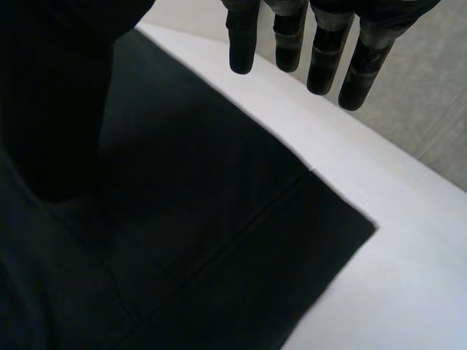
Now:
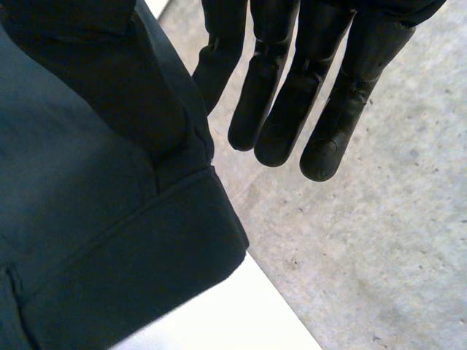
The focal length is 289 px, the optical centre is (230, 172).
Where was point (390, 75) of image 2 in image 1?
out of view
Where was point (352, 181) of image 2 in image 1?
out of view
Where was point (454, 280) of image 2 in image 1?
out of view
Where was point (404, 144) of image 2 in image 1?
out of view
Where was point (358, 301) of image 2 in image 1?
out of view
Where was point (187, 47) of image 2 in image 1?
out of view
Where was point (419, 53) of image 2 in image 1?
out of view
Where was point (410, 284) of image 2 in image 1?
out of view
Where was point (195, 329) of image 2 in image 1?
out of view
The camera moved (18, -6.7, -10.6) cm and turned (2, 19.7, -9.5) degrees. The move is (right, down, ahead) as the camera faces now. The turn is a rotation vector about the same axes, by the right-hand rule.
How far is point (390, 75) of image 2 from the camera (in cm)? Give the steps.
Same point in image 1: out of view, so can't triangulate
Depth by eye ~ 55.6 cm
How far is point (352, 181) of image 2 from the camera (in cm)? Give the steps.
Same point in image 1: out of view, so can't triangulate
Depth by eye ~ 58.4 cm
